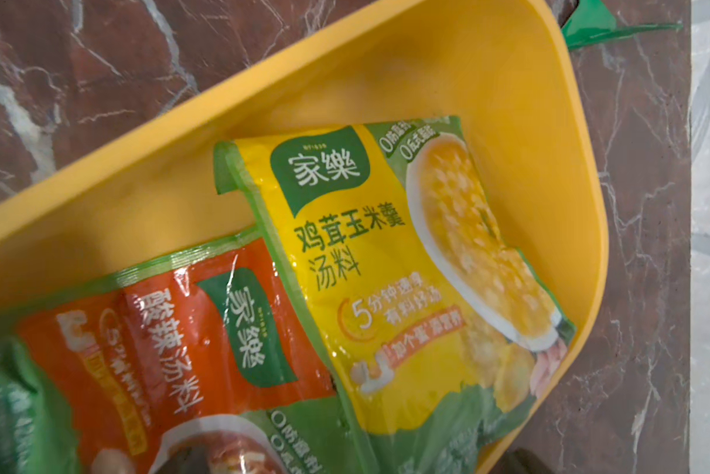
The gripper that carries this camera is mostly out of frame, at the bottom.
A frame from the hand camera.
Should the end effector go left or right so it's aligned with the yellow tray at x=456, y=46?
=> right
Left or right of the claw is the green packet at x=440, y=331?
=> right
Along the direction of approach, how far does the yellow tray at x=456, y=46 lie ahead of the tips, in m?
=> 0.127 metres
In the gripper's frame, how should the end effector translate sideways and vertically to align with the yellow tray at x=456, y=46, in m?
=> right 0.044 metres / up 0.081 metres
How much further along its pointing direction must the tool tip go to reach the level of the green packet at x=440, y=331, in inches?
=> 1.7 inches
